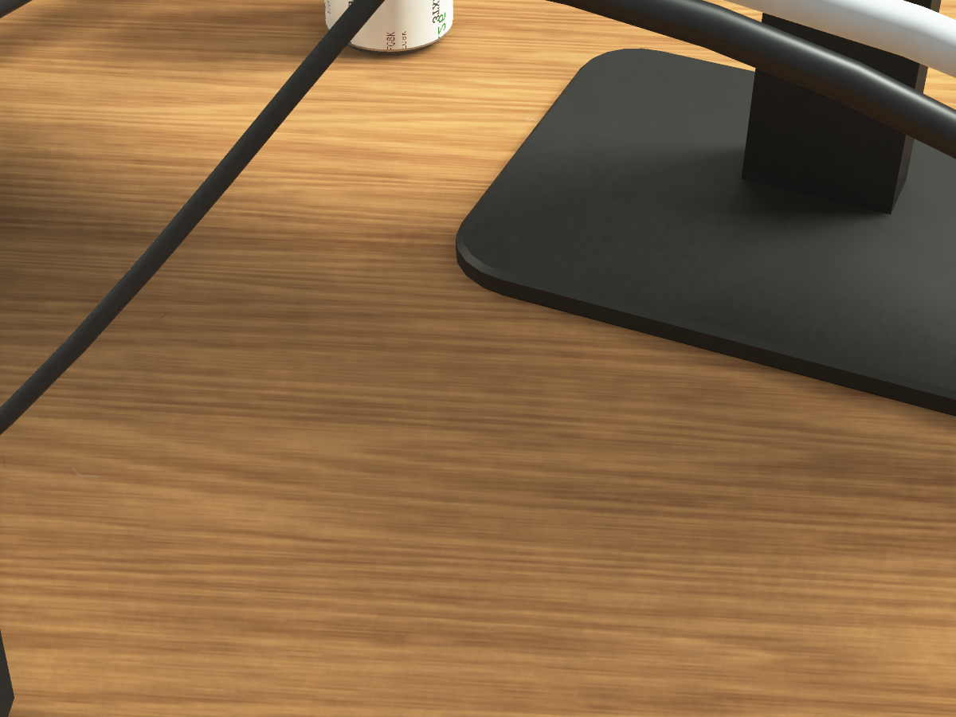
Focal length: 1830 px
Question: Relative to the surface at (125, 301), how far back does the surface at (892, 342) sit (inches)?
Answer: Roughly 9.7in.

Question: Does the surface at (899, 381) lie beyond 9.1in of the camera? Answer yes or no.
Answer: Yes

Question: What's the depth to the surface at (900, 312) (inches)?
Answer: Its depth is about 23.8in.

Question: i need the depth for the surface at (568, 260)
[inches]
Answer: The camera is 24.6in from the surface at (568, 260).

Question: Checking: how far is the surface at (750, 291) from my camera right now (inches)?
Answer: Estimated at 24.1in.

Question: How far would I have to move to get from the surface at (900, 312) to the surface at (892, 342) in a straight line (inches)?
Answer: 0.7in

